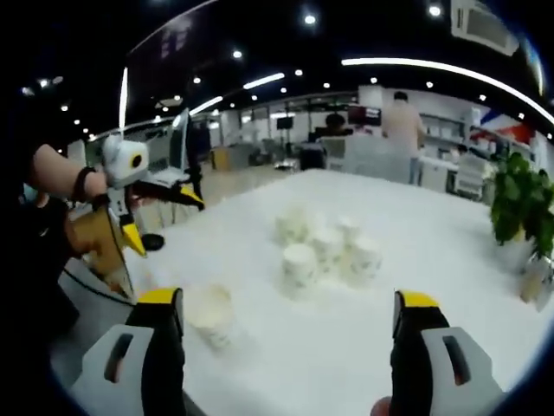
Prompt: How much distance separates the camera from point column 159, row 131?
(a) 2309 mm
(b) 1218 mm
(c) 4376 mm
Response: (c) 4376 mm

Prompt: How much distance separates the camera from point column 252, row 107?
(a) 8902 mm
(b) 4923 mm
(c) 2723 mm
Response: (b) 4923 mm

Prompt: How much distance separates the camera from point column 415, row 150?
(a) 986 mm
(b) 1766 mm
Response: (b) 1766 mm

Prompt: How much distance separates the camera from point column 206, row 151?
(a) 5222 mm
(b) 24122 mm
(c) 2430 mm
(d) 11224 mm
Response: (a) 5222 mm

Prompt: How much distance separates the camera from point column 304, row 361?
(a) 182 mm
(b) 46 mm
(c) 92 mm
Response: (a) 182 mm

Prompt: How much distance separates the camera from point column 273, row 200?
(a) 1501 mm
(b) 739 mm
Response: (b) 739 mm

